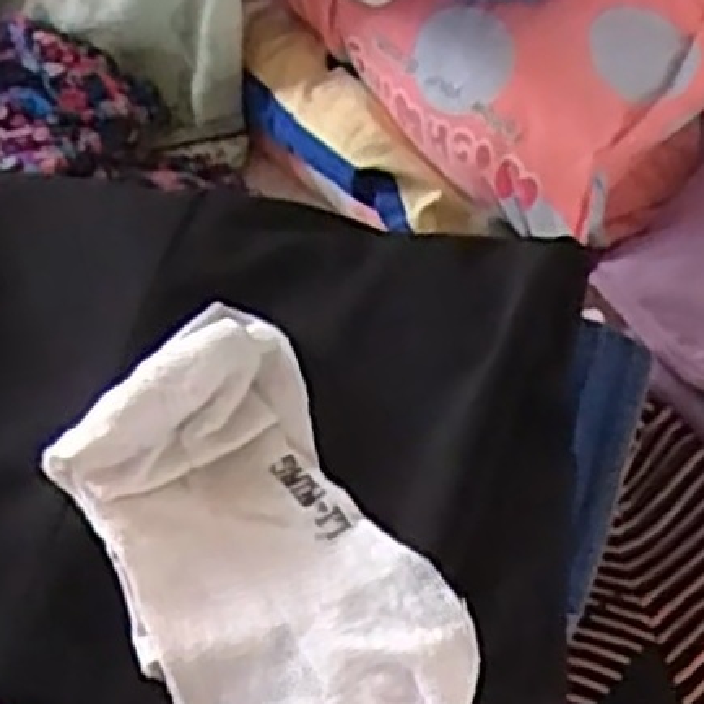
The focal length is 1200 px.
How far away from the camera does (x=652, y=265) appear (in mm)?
630

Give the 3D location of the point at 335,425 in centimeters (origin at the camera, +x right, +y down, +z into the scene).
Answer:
(-0.6, 3.1, 50.6)

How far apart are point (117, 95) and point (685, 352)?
38.1cm

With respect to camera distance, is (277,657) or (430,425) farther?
(430,425)

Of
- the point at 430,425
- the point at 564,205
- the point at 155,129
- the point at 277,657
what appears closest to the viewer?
the point at 277,657

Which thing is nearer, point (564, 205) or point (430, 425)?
point (430, 425)

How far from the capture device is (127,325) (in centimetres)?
53.3

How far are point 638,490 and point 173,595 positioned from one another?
245mm

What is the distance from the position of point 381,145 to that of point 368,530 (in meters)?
0.278

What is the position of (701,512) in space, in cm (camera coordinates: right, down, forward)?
(17.2, 7.9, 57.5)

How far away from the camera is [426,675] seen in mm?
438

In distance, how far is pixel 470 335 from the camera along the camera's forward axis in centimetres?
51.9

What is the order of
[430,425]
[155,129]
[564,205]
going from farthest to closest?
[155,129], [564,205], [430,425]

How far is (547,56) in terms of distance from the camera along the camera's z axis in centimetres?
64.0

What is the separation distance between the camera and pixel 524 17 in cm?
65.7

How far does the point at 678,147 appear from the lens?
70.9 centimetres

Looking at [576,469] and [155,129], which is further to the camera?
[155,129]

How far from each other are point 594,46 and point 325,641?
0.358 meters

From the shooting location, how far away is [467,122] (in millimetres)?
647

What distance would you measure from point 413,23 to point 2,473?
0.330 m

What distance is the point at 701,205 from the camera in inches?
25.46

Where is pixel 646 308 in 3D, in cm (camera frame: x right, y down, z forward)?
(15.3, -2.3, 61.8)

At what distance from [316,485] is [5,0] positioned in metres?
0.431
